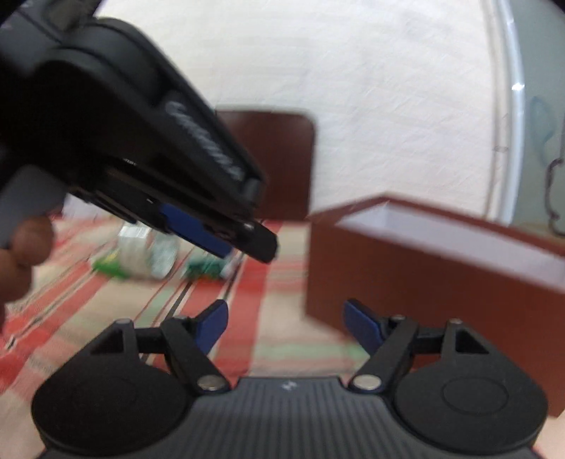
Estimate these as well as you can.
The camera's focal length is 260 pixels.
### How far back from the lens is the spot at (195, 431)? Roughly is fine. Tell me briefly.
I'd estimate 39 mm.

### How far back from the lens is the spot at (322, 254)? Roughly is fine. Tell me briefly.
I'd estimate 211 mm.

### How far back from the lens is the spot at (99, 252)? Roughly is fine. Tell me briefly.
I'd estimate 336 mm.

